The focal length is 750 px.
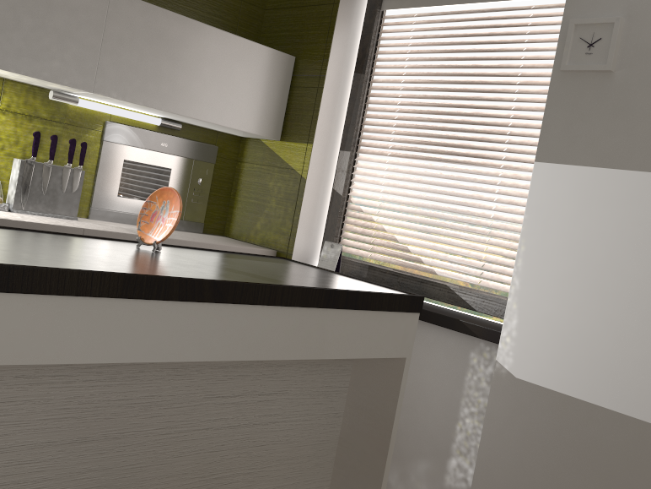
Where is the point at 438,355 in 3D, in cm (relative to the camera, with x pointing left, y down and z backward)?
(-45, 44, -303)

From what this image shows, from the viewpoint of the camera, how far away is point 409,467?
3.08m

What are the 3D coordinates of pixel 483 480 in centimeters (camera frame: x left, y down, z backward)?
(-56, 84, -272)

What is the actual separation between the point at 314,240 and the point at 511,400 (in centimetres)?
141

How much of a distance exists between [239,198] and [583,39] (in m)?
2.00

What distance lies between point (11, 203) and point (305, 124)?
1.43 metres

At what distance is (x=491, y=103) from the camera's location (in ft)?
39.8

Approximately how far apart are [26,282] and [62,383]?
1.36 feet

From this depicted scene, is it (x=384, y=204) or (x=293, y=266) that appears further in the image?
(x=384, y=204)

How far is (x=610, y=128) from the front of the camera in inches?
99.0

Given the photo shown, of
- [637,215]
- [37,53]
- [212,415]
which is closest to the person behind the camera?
[212,415]

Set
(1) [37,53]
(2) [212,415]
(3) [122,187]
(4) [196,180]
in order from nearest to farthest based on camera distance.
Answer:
(2) [212,415] → (1) [37,53] → (3) [122,187] → (4) [196,180]

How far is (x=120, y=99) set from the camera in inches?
122

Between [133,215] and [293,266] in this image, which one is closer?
[293,266]

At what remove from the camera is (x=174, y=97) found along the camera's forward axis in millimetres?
3296

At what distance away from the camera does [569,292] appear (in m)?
2.56

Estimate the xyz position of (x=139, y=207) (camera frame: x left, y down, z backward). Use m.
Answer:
(0.91, -0.18, -3.63)

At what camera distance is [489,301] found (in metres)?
3.08

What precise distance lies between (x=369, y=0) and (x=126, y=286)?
8.35 ft

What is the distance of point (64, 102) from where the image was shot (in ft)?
10.5

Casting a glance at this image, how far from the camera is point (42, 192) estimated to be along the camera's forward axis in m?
3.13

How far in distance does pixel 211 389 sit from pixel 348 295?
46cm

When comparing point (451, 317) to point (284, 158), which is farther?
point (284, 158)
